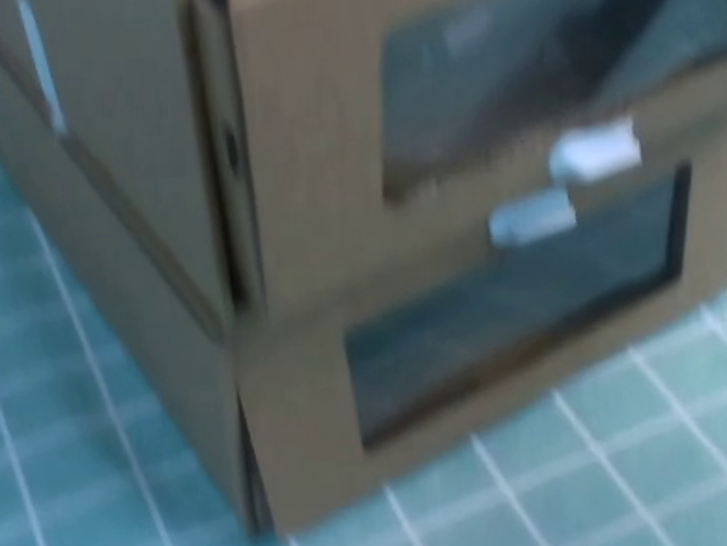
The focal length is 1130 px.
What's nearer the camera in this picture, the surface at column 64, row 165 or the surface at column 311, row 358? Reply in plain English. Pretty sure it's the surface at column 311, row 358.
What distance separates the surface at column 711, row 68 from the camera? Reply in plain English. Close to 410 millimeters.
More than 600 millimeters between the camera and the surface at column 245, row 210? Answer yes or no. no
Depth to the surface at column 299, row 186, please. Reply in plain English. Depth: 330 millimeters.
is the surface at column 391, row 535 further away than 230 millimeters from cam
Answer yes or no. yes
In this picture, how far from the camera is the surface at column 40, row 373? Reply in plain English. The depth is 547 millimeters.
